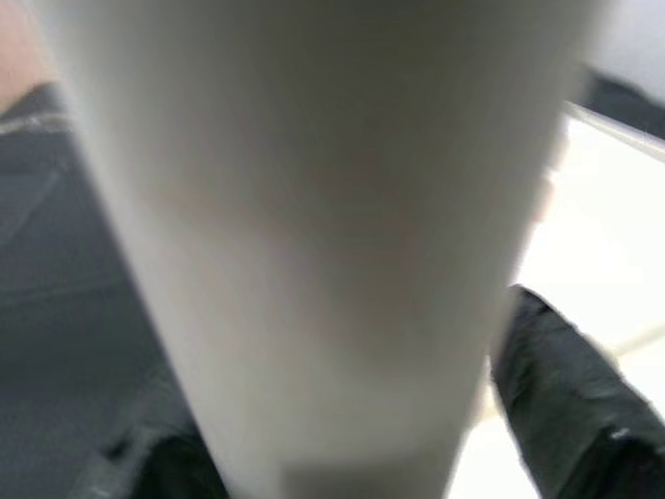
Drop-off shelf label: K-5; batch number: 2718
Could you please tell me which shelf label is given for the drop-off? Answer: The drop-off shelf label is K-5.
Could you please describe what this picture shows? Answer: A blurry, pale grey object that narrows towards the bottom fills the centre of the photo, with dark fabric-like material on the left, a dark object at the lower right and a very bright white area on the right.
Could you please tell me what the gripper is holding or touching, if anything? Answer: It isn't clear whether the gripper is touching anything, though a blurry, pale grey tapered object fills the middle of the view very close to the camera.
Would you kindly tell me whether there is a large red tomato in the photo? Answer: No, there is no large red tomato in view.
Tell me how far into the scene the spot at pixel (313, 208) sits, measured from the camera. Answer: Around 4.5 cm.
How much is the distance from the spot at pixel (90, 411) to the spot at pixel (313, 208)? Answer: Around 21.0 cm.
